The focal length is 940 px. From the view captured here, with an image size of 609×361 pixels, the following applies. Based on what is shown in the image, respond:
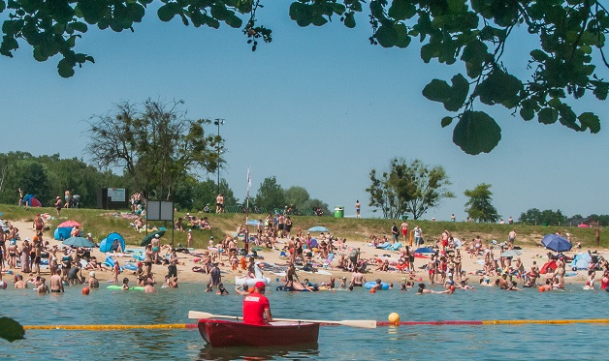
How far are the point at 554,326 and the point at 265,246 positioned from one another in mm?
26283

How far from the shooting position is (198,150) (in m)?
63.9

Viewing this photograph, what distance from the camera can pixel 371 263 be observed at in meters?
51.9

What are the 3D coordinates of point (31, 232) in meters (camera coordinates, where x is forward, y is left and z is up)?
(48.61, 14.39, -2.75)

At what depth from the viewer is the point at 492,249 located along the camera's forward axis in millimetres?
58958

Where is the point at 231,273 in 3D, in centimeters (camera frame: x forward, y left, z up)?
(4571, 359, -457)

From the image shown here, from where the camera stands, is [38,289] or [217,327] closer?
[217,327]

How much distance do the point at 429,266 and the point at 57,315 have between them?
87.0 ft

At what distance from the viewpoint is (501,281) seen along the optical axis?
4773 centimetres

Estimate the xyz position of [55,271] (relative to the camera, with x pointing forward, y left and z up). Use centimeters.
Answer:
(3877, 1046, -383)

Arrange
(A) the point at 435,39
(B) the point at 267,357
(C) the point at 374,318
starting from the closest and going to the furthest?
(A) the point at 435,39 → (B) the point at 267,357 → (C) the point at 374,318

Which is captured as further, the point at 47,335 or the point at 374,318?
the point at 374,318

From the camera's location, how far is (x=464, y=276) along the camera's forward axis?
162 feet

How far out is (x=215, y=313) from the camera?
2930 cm

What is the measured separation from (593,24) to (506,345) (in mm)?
18404

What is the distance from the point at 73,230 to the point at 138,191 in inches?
781

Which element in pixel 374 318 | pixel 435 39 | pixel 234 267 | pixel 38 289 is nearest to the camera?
pixel 435 39

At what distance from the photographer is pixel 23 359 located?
17.6 meters

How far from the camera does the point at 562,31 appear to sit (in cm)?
502

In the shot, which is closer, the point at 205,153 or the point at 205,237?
the point at 205,237

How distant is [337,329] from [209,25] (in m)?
20.0

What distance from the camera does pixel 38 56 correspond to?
552 centimetres

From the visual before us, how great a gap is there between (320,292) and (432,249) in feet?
50.1
